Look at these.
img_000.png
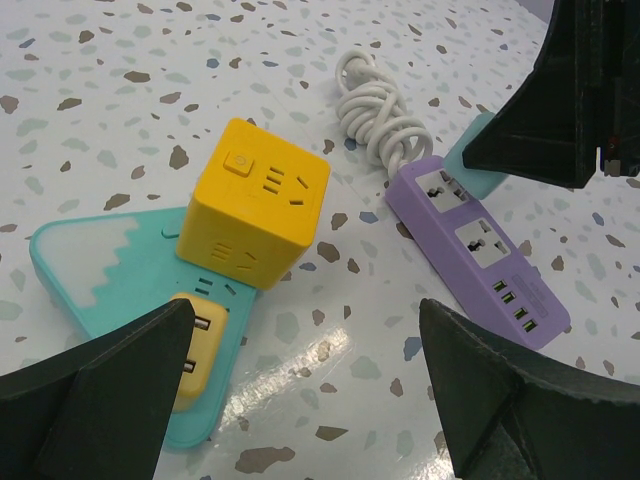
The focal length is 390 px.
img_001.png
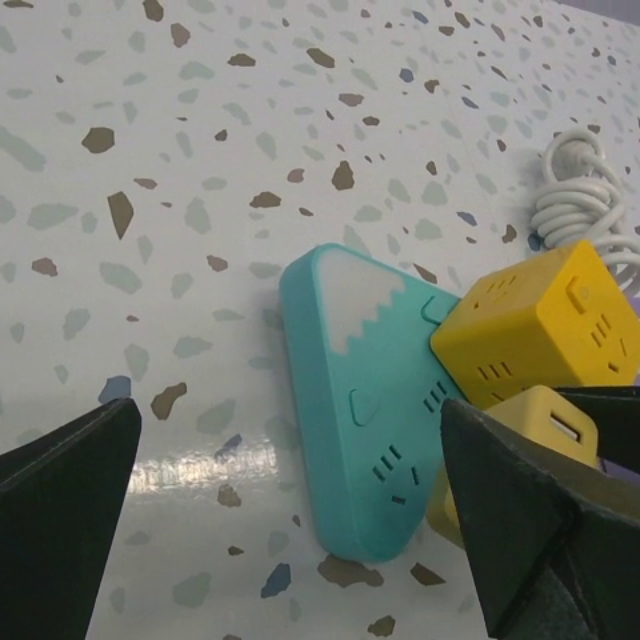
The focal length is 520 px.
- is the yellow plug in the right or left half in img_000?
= left
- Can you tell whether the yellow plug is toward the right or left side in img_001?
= right
